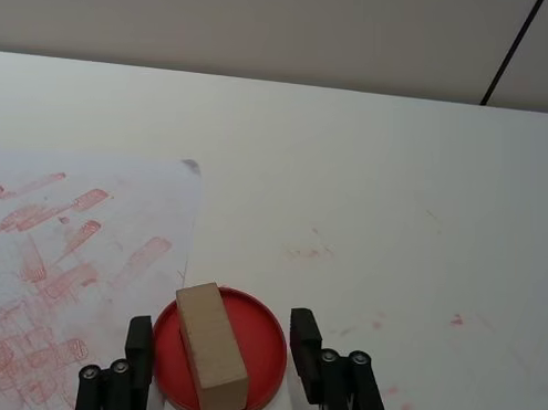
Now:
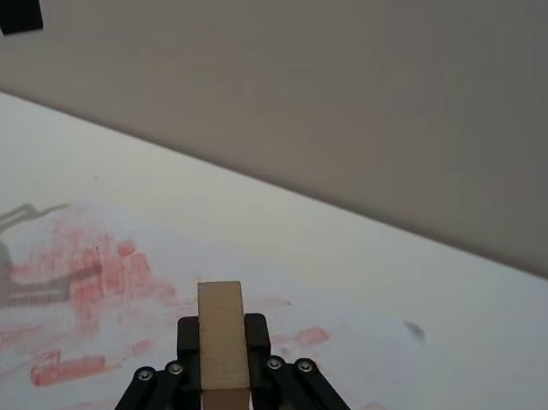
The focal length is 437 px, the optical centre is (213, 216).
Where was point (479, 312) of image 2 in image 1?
[251, 135]
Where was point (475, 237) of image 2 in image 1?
[245, 72]
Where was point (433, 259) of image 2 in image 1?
[209, 101]
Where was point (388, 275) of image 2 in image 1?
[165, 125]
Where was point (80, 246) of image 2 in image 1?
out of view
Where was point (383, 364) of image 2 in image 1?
[162, 202]
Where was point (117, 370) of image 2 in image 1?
out of view
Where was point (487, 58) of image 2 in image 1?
out of view
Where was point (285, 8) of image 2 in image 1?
out of view
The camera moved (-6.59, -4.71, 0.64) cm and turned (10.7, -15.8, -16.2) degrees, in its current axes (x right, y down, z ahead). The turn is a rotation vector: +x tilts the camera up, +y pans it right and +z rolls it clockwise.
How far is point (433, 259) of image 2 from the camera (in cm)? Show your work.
Same point in image 1: (209, 101)
Lens distortion: small
Corrected for the turn = (209, 101) rotated by (-10.7, 15.8, 16.2) degrees = (351, 202)
Shift in x = 351 - 433 = -82 px
Pixels from centre = 351 - 213 = 138 px
Depth = (focal length × move right - pixels from centre × move ahead) / shift = (437 × (-6.59) - 138 × 0.64) / (-82) = (-2879.83 - 88.32) / (-82) = -2968.15 / (-82) = 36.2 cm
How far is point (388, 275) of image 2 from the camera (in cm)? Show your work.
Same point in image 1: (165, 125)
Lens distortion: small
Corrected for the turn = (165, 125) rotated by (-10.7, 15.8, 16.2) degrees = (301, 214)
Shift in x = 301 - 388 = -87 px
Pixels from centre = 301 - 213 = 88 px
Depth = (focal length × move right - pixels from centre × move ahead) / shift = (437 × (-6.59) - 88 × 0.64) / (-87) = (-2879.83 - 56.32) / (-87) = -2936.15 / (-87) = 33.7 cm
